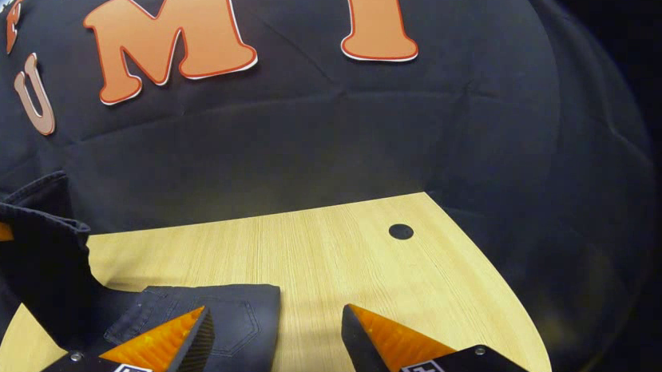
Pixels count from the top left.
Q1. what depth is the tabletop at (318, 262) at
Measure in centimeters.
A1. 47.3 cm or so.

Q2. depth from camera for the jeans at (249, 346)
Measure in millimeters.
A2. The depth is 265 mm.

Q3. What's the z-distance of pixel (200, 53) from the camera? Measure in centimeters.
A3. 36.8 cm, roughly.

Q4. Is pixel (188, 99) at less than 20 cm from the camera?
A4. No

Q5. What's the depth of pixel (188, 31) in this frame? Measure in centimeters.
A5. The depth is 33.6 cm.

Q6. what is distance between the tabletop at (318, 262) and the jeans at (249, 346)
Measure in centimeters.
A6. It's about 23.4 cm.

